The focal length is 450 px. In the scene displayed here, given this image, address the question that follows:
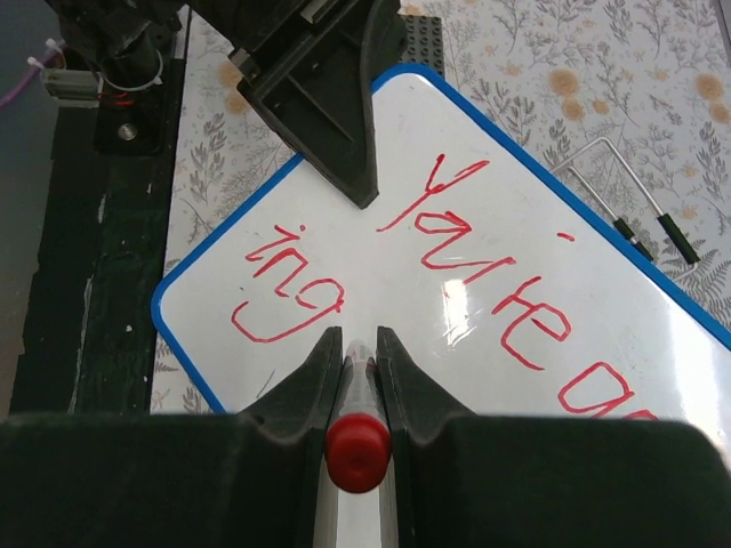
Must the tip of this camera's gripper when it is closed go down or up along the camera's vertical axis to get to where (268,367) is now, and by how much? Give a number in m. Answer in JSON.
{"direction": "down", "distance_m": 0.027}

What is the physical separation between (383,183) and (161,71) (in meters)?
0.386

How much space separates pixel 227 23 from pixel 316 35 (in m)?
0.068

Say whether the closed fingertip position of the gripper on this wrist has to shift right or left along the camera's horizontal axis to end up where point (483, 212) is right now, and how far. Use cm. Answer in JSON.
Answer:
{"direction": "right", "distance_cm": 6.2}

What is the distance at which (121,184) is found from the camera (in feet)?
1.546

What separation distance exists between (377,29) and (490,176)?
0.099 m

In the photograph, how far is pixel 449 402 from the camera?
0.088m

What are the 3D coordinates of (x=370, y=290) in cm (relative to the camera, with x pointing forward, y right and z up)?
(23.5, 0.2, -0.6)

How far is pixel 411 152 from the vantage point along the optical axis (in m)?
0.242

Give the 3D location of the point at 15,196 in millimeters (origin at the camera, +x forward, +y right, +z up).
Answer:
(455, -360, 84)

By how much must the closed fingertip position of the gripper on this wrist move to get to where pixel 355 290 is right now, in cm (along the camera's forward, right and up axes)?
(8.7, -0.4, 1.3)

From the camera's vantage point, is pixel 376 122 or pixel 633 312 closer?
pixel 633 312

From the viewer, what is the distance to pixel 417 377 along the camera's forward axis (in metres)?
0.102

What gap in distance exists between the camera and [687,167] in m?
0.548

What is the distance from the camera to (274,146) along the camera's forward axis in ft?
1.633

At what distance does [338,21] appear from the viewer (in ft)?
0.767

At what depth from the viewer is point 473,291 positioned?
0.226 metres

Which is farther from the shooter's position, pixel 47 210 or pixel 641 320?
pixel 47 210

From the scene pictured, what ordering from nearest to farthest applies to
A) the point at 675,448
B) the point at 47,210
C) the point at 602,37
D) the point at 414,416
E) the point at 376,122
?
the point at 675,448 → the point at 414,416 → the point at 376,122 → the point at 47,210 → the point at 602,37

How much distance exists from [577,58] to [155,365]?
2.027 ft

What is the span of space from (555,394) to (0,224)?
526 millimetres

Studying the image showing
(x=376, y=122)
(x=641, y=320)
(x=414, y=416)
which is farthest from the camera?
(x=376, y=122)

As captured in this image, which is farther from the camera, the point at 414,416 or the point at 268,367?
the point at 268,367

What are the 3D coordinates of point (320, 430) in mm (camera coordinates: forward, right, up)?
(72, -7, -24)

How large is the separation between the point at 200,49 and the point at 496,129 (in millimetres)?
431

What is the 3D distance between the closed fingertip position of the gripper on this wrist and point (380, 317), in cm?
8.3

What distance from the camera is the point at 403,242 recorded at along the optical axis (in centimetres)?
23.6
